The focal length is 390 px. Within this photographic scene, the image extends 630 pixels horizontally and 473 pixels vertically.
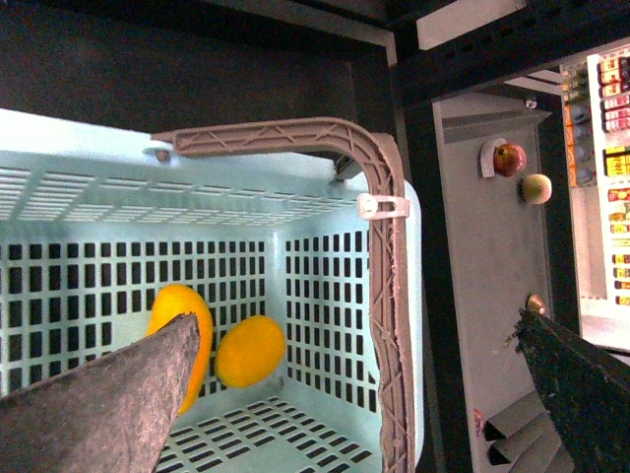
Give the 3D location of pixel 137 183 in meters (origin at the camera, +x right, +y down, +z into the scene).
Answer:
(-0.105, -0.034, 0.232)

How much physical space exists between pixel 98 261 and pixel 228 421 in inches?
8.53

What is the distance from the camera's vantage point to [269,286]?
50.8cm

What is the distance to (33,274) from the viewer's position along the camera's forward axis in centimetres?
35.6

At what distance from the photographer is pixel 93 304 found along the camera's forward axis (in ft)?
1.261

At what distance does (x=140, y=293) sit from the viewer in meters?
0.411

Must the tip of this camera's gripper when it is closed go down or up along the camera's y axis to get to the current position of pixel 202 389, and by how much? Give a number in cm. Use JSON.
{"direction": "down", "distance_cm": 14.6}

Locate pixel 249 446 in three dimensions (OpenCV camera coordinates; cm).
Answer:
(-6.2, 19.5, 37.1)

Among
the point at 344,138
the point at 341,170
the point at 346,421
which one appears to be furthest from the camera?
the point at 341,170

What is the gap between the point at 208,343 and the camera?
0.426 m

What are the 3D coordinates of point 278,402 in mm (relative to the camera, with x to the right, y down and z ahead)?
(-44, 193, 472)

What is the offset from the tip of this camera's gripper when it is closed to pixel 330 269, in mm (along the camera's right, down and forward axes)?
(7, 12, 335)

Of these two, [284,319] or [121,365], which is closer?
[121,365]

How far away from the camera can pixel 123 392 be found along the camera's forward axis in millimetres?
75

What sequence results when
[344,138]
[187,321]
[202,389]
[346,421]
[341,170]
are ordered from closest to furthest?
1. [346,421]
2. [187,321]
3. [344,138]
4. [341,170]
5. [202,389]

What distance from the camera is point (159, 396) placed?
0.281ft

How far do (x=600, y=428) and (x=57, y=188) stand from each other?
0.270 m

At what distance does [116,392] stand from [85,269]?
0.362m

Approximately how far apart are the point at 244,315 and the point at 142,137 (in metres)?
0.326

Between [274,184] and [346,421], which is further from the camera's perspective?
[274,184]

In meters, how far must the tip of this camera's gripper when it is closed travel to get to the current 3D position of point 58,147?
0.159

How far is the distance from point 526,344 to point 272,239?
0.429m

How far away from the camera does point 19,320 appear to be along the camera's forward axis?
34.6cm

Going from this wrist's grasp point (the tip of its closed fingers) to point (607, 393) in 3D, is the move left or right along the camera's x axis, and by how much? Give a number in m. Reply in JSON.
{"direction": "right", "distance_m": 0.051}

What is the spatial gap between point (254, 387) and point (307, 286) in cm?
14.2

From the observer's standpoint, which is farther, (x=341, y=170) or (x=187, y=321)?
(x=341, y=170)

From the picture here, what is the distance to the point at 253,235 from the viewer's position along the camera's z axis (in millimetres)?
500
